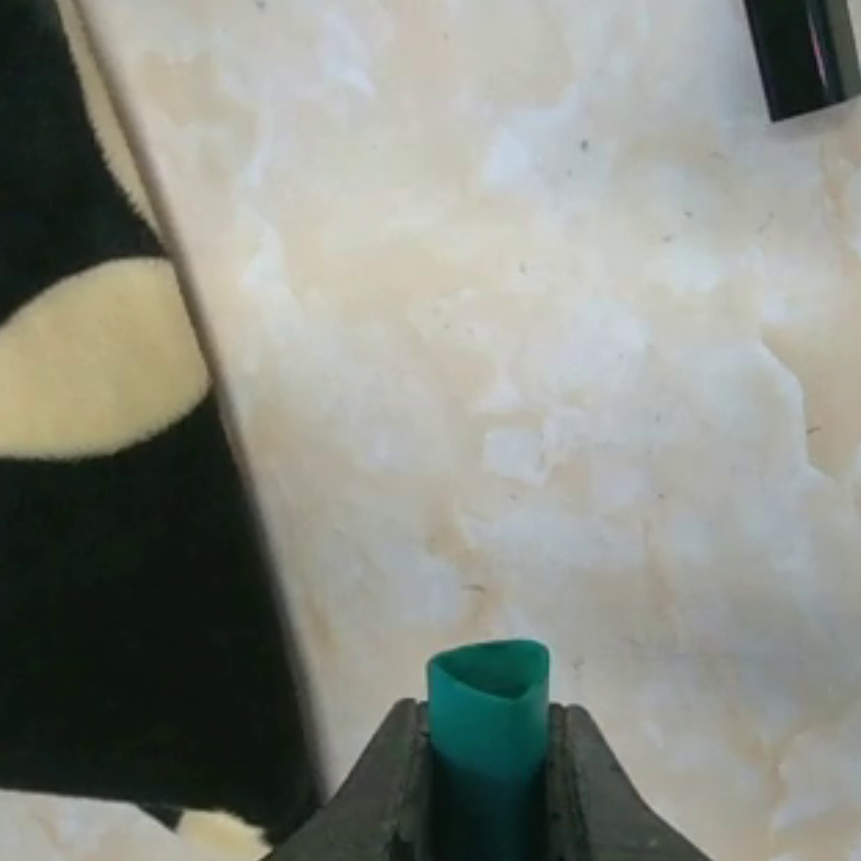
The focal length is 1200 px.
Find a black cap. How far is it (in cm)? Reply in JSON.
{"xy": [798, 12], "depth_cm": 18.4}
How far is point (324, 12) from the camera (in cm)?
24.1
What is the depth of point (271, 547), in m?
0.327
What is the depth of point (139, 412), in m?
0.284
